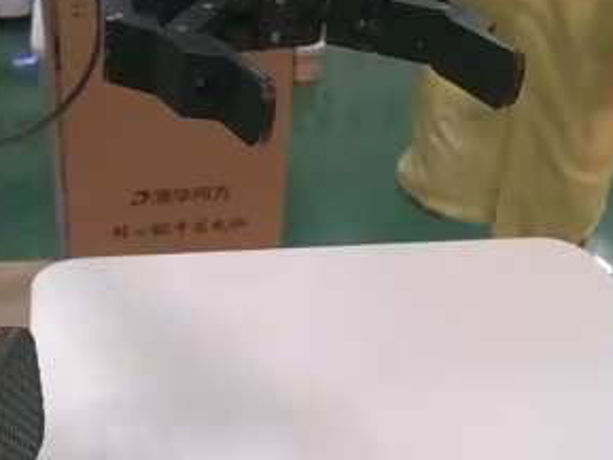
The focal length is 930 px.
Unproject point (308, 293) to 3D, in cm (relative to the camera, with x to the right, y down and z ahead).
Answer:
(0.1, 6.0, 86.3)

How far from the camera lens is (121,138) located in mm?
1507

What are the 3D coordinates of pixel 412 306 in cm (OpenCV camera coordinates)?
(9.6, 7.0, 84.3)

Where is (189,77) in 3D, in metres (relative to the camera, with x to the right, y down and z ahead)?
(-0.037, -0.047, 0.293)

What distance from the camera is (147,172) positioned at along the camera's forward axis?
1.542 m

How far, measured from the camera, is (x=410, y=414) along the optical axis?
716 mm

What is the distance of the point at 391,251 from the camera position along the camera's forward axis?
3.041 ft

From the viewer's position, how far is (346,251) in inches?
36.53

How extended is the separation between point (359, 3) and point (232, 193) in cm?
124.1

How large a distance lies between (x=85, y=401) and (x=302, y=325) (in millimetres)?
201

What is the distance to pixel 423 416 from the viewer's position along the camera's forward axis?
71.3 cm

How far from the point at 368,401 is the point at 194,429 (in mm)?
139

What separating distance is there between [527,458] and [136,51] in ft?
1.578

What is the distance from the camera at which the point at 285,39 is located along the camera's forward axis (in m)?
0.366

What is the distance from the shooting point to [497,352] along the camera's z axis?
0.783 m

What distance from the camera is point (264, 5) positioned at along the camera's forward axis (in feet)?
1.149
